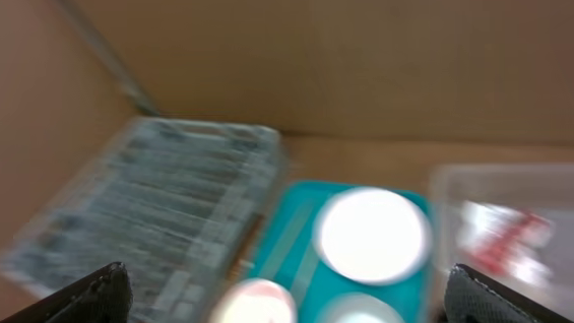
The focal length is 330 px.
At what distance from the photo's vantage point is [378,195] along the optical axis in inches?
24.59

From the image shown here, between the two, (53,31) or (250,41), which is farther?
(53,31)

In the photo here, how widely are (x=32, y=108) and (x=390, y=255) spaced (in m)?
0.918

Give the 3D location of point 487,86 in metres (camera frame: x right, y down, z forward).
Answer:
(0.350, -0.131, 0.572)

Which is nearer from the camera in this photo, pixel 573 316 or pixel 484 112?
pixel 573 316

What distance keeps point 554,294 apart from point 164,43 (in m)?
0.869

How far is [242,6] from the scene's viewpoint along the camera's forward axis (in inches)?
24.50

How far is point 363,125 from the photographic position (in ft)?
2.449

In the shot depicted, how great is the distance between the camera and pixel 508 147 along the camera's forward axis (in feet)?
2.077

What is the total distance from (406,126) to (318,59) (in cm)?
23.8

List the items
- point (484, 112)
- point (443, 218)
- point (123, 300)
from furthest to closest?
point (484, 112)
point (443, 218)
point (123, 300)

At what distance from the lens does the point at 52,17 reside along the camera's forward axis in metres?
0.856

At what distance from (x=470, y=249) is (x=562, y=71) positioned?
31.3 cm

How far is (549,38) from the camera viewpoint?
1.574 feet

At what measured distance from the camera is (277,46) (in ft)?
2.177

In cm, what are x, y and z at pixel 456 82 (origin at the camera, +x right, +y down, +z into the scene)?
(30.4, -14.1, 58.7)

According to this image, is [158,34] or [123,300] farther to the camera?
[158,34]

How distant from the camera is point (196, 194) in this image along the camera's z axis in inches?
31.11

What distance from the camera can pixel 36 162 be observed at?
848mm

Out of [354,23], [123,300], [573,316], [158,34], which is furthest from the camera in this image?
[158,34]

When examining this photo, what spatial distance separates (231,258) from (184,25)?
0.504m

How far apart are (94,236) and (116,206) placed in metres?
0.089

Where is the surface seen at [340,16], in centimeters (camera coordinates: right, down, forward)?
(9.3, -25.1, 56.8)
